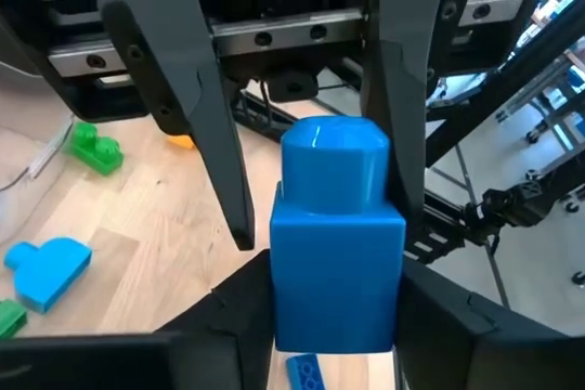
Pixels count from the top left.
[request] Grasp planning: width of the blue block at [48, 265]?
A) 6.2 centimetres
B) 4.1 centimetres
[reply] A
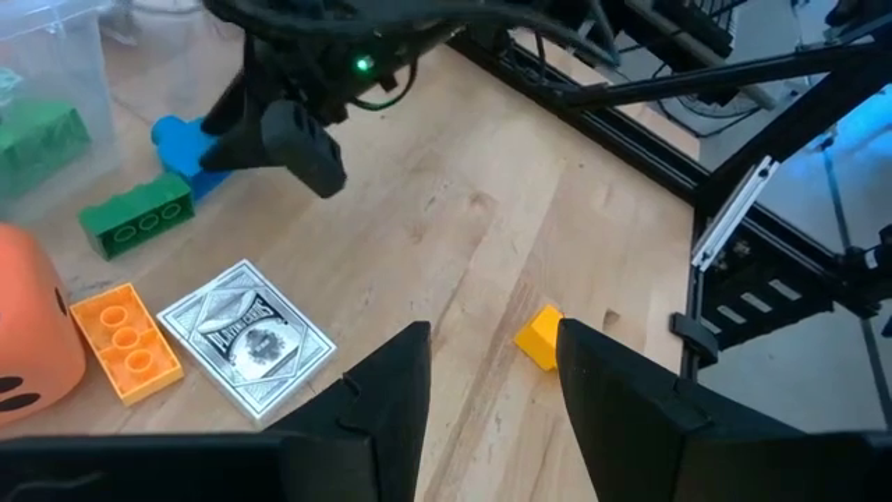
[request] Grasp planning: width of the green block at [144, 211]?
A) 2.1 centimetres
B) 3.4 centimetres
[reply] B
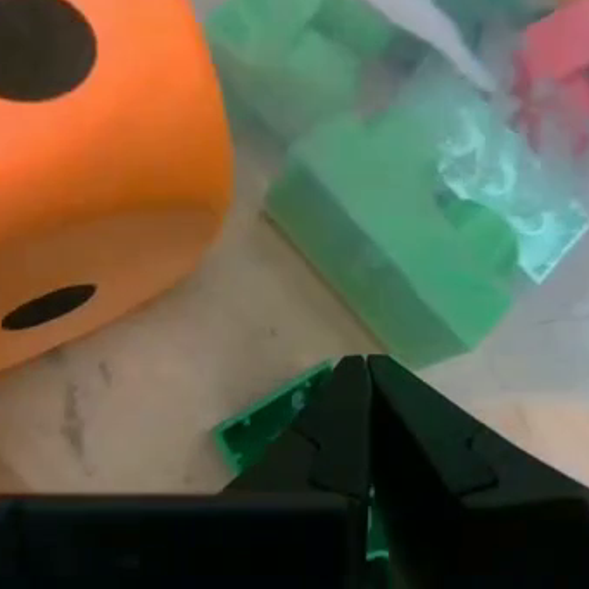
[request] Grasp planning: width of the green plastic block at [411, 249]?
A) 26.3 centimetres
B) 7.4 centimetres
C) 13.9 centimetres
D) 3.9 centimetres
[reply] D
